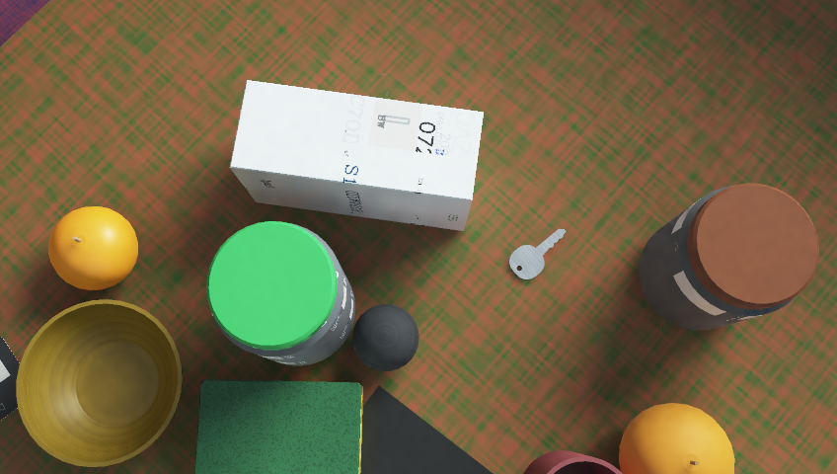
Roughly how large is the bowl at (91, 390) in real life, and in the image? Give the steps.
Physical size ≈ 11.4 cm
Edge pixels: (38, 444), (159, 322)
Size in the image = sqrt((159 - 38)^2 + (444 - 322)^2) = 172 px
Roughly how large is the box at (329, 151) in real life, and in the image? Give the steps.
Physical size ≈ 16.1 cm
Edge pixels: (235, 139), (475, 171)
Size in the image = sqrt((475 - 235)^2 + (171 - 139)^2) = 242 px
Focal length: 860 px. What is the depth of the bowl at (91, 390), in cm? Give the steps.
Distance from the camera = focal length * physical size / size in the image = 860 * 11.4 / 172 = 57.0 cm
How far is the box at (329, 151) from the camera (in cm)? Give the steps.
Distance from the camera = focal length * physical size / size in the image = 860 * 16.1 / 242 = 57.2 cm
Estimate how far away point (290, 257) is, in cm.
51.7
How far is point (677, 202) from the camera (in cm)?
66.5
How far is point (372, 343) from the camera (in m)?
0.60
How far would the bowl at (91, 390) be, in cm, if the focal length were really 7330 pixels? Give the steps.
Distance from the camera = focal length * physical size / size in the image = 7330 * 11.4 / 172 = 485.8 cm
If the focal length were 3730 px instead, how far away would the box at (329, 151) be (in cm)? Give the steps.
Distance from the camera = focal length * physical size / size in the image = 3730 * 16.1 / 242 = 248.2 cm
